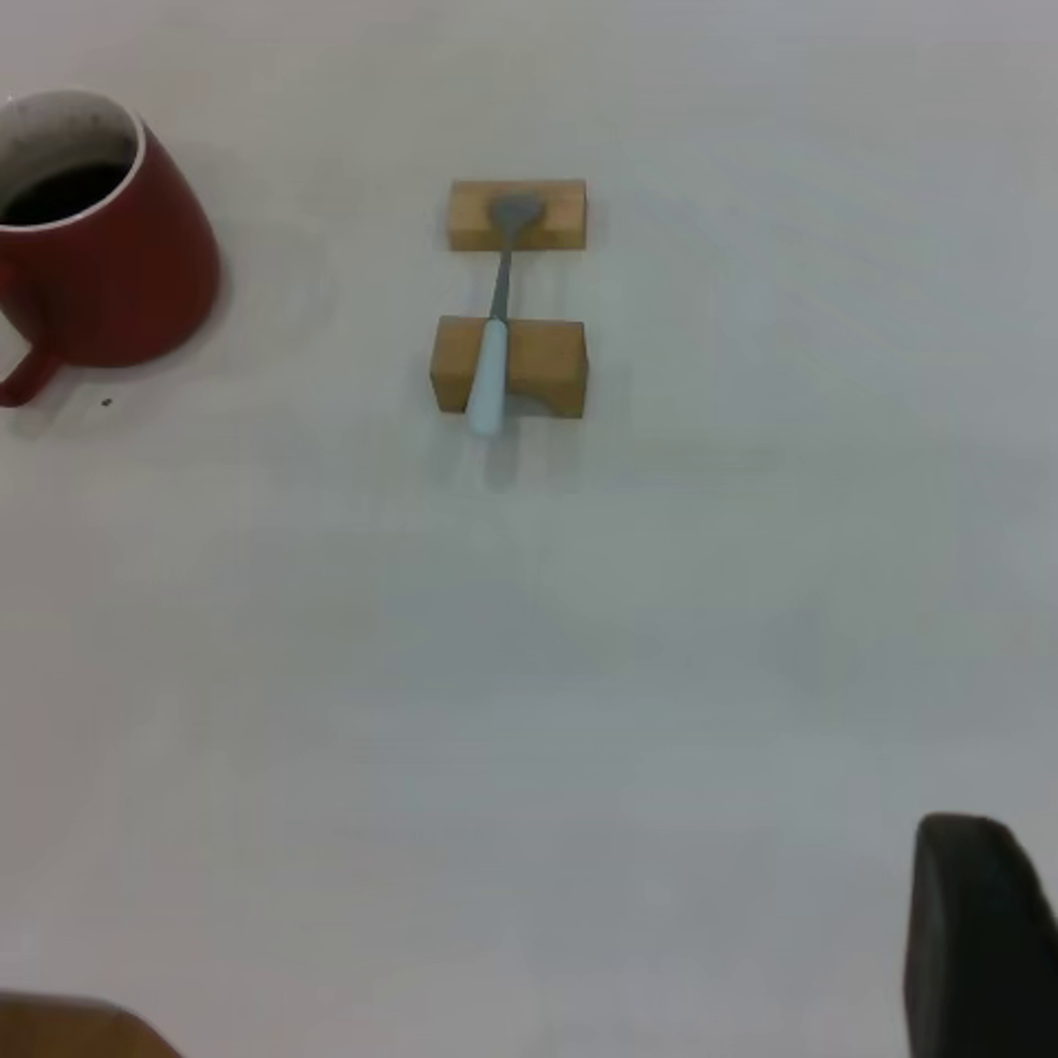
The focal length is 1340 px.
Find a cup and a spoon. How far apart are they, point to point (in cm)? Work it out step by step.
Cup: at (84, 232), depth ≈ 51.4 cm
Spoon: at (492, 331), depth ≈ 54.1 cm
Offset in the image plane ≈ 15.5 cm
Depth offset = 54.1 - 51.4 = 2.7 cm
Straight-line distance = sqrt(offset in the image plane^2 + depth offset^2) = sqrt(15.5^2 + 2.7^2) = 15.7 cm
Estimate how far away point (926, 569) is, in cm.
51.3
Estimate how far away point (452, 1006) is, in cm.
44.0
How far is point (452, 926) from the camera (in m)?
0.453
